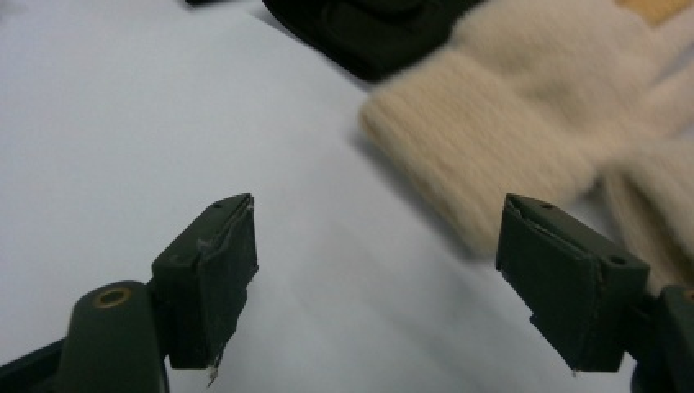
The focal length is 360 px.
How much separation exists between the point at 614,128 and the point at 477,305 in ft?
0.303

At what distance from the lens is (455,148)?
0.125 meters

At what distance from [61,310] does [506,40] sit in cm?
18.9

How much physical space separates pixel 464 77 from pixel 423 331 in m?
0.093

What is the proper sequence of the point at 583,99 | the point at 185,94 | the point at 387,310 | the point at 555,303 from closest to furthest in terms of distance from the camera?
1. the point at 555,303
2. the point at 387,310
3. the point at 583,99
4. the point at 185,94

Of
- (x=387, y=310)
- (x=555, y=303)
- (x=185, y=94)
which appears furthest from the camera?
(x=185, y=94)

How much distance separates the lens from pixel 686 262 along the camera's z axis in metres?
0.111

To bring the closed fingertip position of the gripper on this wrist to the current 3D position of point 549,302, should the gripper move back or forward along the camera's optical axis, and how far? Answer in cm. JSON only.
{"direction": "back", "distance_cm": 3.6}

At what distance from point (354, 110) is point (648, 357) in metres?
0.129

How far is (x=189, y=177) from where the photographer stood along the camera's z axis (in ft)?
0.467

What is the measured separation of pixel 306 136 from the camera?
153 millimetres

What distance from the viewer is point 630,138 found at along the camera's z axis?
13.8 cm

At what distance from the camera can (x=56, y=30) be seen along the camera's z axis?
0.193 meters

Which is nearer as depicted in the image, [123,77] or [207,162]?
[207,162]

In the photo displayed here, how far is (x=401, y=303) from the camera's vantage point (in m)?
0.117

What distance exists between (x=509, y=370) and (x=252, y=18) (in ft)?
0.662

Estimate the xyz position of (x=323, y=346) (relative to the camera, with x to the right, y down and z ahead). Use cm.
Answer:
(-0.7, 4.7, 11.1)

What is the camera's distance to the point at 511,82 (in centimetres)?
13.6

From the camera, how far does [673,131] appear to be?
0.144 metres

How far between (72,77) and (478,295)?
8.23 inches

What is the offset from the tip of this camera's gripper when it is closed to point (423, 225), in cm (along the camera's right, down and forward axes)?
(1.9, 0.4, 1.9)

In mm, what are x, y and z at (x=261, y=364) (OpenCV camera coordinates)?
(-26, 52, 109)

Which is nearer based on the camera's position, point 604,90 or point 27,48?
point 604,90

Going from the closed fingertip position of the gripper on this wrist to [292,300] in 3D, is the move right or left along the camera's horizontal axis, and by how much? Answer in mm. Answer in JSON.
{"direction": "left", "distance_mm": 27}

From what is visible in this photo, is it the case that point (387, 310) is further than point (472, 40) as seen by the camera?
No

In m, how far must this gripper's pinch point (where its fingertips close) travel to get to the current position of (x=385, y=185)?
0.031

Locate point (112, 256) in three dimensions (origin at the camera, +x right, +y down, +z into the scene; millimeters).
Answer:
(-84, 21, 126)
